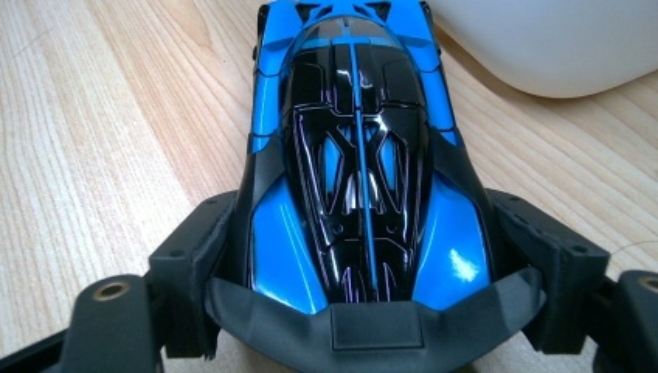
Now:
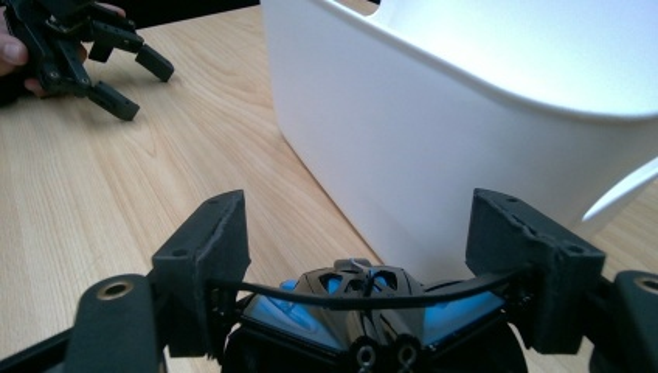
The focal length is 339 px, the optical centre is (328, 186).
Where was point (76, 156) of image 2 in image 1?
out of view
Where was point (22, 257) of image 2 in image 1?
out of view
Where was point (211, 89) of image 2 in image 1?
out of view
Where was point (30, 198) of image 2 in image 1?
out of view
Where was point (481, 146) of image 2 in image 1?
out of view
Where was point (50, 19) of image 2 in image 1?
out of view
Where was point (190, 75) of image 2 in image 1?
out of view
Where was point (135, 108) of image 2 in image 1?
out of view
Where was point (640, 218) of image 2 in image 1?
out of view
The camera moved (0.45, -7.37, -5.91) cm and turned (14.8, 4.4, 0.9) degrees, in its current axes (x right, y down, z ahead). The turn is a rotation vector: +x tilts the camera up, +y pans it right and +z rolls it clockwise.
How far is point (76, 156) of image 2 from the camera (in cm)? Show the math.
In image 1: out of view, so can't triangulate
Estimated depth ~ 29.9 cm
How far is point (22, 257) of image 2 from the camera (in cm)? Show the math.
In image 1: out of view, so can't triangulate
Estimated depth ~ 22.4 cm
